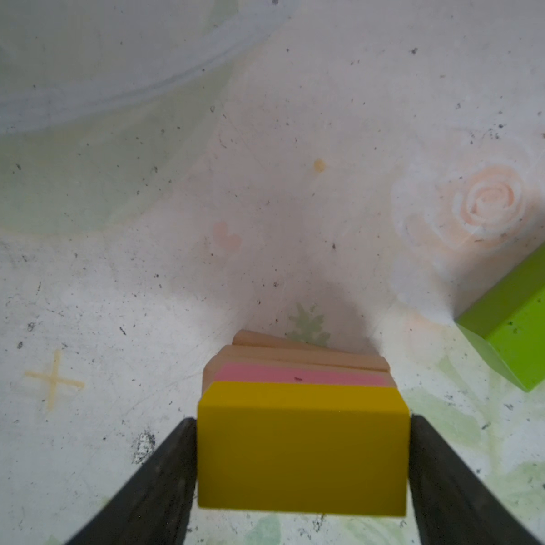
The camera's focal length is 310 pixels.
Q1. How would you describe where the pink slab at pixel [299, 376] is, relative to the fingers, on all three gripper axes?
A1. left 0.0 centimeters; up 0.9 centimeters; forward 1.6 centimeters

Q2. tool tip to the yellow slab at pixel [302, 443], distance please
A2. ~0.8 centimeters

